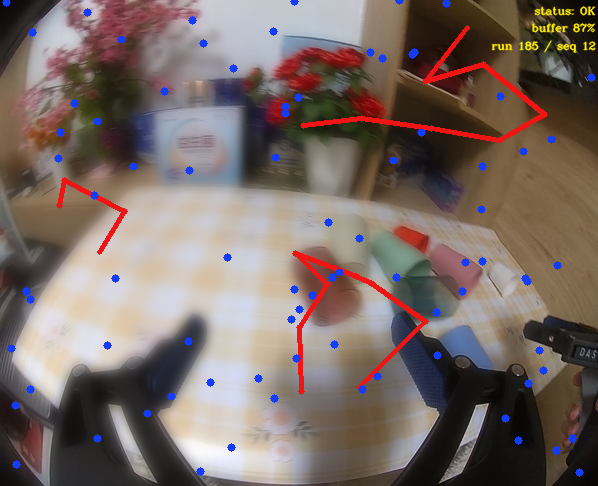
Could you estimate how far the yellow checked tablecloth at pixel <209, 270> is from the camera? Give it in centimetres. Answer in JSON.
{"answer_cm": 34.9}
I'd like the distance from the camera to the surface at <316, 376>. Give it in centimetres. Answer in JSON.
{"answer_cm": 23.8}
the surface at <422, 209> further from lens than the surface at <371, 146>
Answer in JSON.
{"answer": true}
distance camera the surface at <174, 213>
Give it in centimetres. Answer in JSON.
{"answer_cm": 46.5}
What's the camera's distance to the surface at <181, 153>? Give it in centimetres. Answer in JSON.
{"answer_cm": 59.5}
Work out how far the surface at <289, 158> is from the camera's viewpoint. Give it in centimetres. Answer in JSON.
{"answer_cm": 80.4}
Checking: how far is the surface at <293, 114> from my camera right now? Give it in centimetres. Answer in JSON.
{"answer_cm": 45.8}
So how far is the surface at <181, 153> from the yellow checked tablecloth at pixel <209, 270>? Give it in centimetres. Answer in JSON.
{"answer_cm": 45.5}
